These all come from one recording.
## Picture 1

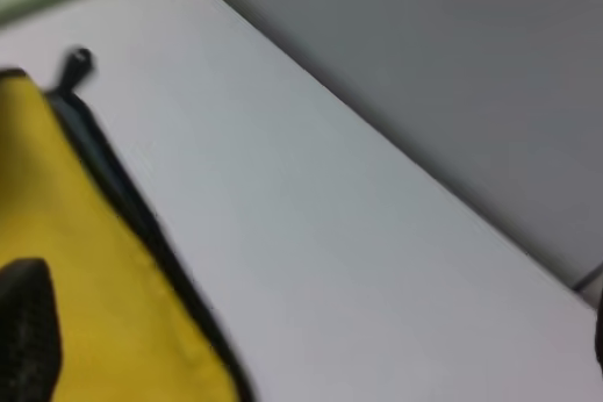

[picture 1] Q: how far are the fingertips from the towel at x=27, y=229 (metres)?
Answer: 0.290 m.
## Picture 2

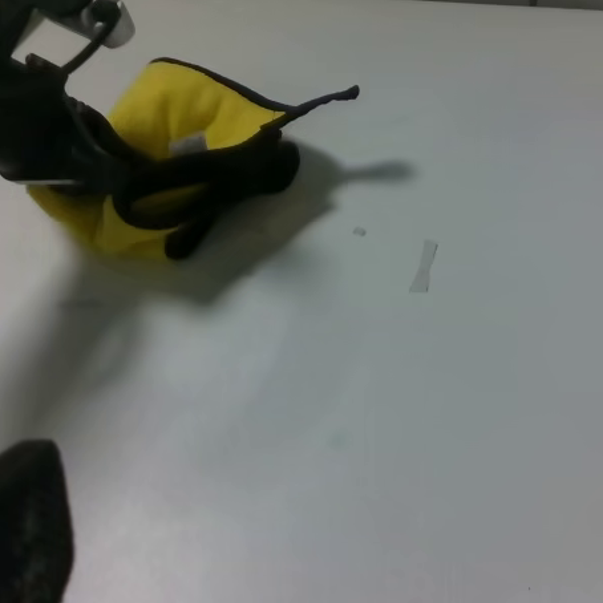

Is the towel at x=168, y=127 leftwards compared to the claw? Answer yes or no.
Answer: Yes.
